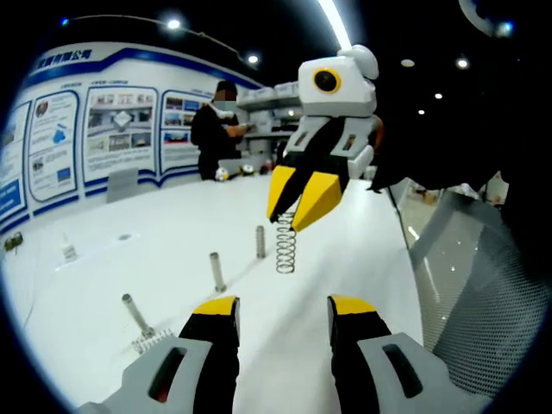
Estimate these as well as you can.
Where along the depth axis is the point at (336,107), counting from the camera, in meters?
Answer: 0.153 m
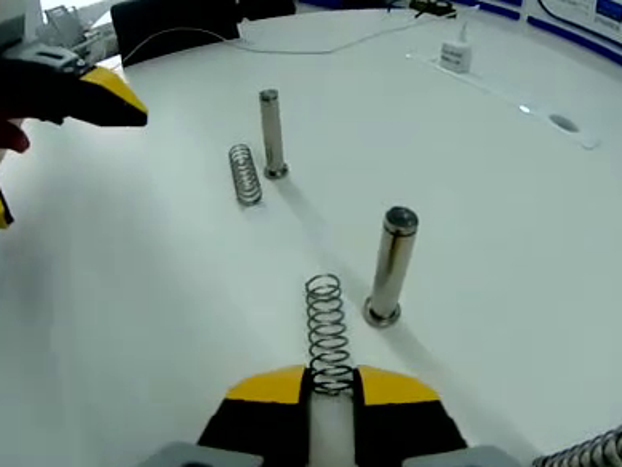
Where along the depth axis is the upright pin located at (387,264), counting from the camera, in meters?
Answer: 0.115 m
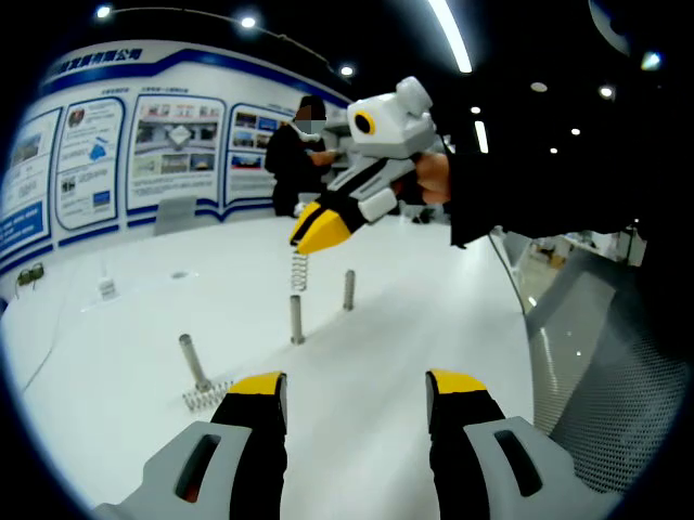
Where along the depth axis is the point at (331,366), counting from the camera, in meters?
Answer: 0.217 m
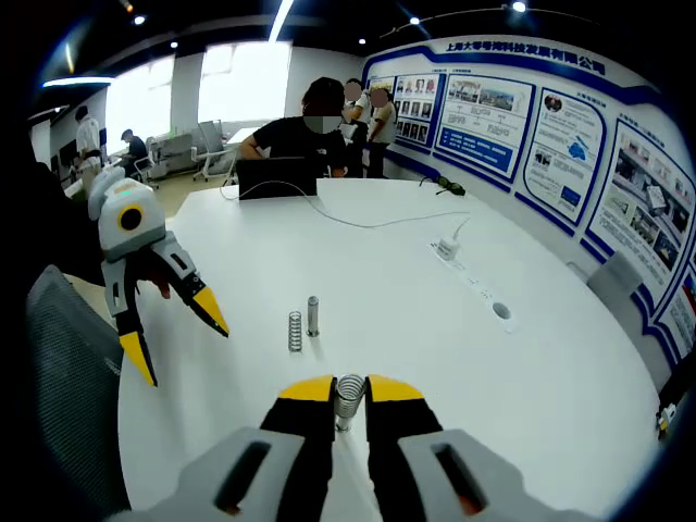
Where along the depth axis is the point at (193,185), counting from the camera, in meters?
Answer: 2.772 m
